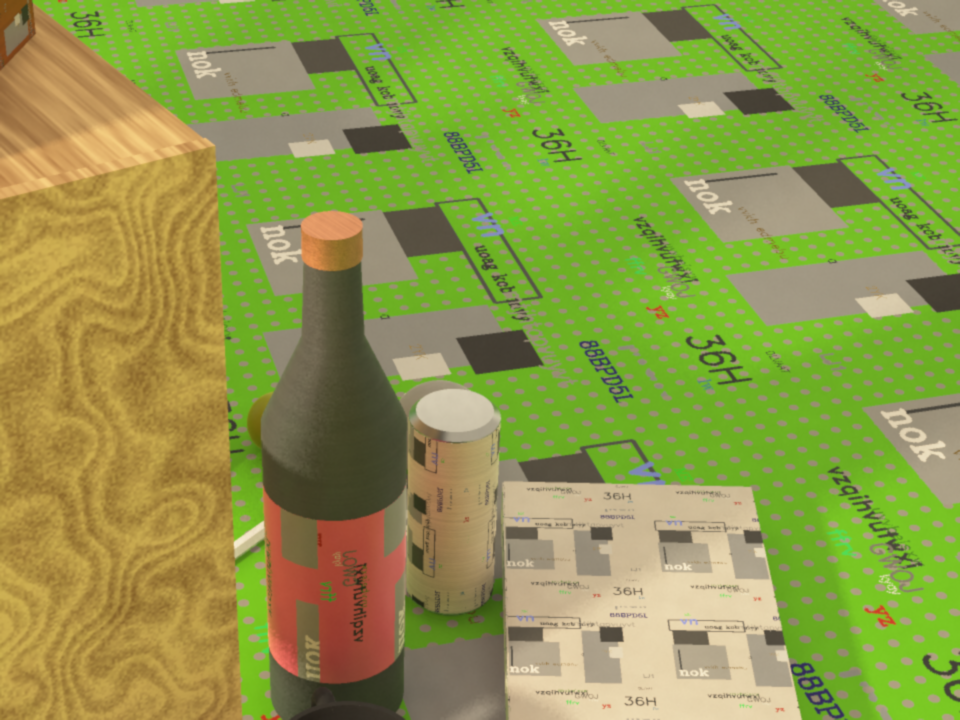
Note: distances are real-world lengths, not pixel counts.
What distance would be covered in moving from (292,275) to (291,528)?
53.2 centimetres

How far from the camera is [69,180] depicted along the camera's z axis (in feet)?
2.43

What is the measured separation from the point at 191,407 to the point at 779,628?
424 mm

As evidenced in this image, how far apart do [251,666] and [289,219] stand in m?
0.55

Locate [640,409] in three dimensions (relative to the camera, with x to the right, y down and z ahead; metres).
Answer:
(0.114, 0.035, 1.335)

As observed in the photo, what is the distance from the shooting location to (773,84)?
182.9 centimetres

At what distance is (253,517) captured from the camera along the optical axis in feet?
3.98

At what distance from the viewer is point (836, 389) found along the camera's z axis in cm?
136.6

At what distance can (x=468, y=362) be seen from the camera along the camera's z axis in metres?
1.38

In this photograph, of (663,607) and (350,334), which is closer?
(350,334)

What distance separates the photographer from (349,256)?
0.91 m

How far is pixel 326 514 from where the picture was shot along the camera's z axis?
0.96 meters

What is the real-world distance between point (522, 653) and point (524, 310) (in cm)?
43.1

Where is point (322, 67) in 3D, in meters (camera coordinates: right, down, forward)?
(-0.153, -0.284, 1.830)

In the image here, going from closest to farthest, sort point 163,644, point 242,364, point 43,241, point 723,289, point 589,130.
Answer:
point 43,241
point 163,644
point 242,364
point 723,289
point 589,130

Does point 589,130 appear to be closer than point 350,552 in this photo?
No

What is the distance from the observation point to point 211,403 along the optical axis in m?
0.83
